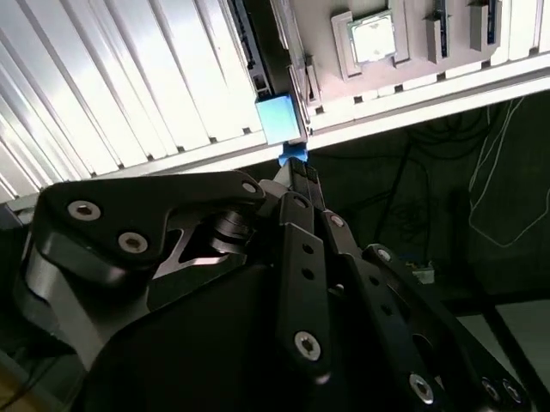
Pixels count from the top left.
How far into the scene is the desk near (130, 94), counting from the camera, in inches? Depth: 13.9 in.
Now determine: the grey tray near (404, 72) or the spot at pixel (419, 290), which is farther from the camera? The grey tray near (404, 72) is deeper.
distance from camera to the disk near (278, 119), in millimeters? Roughly 195 mm from the viewpoint.
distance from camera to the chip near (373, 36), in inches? 11.5 in, roughly.
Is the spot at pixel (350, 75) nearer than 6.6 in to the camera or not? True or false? false
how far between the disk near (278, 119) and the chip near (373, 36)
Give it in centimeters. Roughly 16.1 cm in a straight line.
